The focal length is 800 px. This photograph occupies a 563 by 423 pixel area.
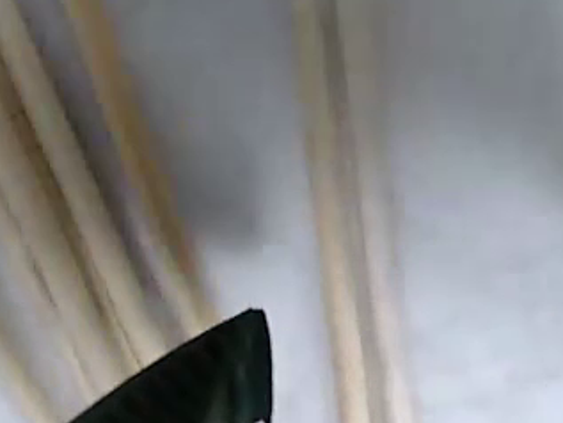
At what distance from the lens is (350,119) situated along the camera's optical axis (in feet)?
0.449

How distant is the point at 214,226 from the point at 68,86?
1.32 inches

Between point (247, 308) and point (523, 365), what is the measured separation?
5.3 centimetres

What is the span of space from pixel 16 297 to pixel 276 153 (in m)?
0.051

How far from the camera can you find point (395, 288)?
14.4 cm

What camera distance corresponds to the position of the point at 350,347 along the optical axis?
14.5 centimetres

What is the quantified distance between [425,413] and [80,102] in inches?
3.29

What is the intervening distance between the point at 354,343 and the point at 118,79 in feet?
0.204

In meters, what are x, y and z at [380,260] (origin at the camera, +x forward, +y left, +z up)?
(0.143, -0.018, -0.009)

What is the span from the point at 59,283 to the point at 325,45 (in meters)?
0.061

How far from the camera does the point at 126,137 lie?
13.6 centimetres

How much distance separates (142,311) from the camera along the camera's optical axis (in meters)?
0.141

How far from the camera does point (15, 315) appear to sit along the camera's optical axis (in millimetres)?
141

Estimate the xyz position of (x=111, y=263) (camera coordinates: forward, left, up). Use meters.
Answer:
(0.139, 0.029, -0.009)

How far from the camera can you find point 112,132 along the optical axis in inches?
5.33

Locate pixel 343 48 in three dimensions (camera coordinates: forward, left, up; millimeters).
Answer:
(134, -10, 27)

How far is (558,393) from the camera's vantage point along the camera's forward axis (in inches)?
5.89

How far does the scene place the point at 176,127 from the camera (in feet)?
0.444
